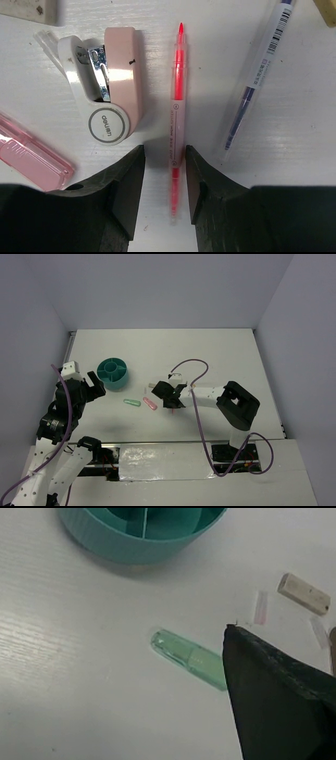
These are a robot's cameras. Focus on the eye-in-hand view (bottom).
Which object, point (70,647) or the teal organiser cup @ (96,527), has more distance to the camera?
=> point (70,647)
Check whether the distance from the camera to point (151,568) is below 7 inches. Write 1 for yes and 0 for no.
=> 0
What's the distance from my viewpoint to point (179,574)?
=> around 16.5 inches
